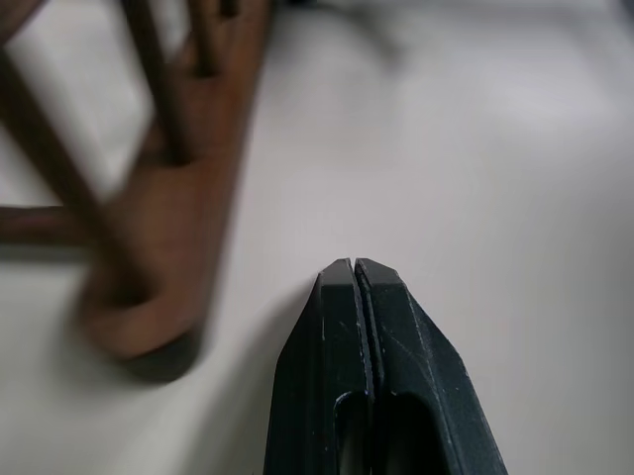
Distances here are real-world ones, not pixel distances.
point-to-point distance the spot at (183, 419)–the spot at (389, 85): 15.0 centimeters
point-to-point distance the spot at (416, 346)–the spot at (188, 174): 6.9 centimeters
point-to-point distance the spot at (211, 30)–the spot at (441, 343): 10.7 centimeters
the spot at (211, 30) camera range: 11.5 centimeters
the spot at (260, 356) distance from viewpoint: 9.6 centimeters
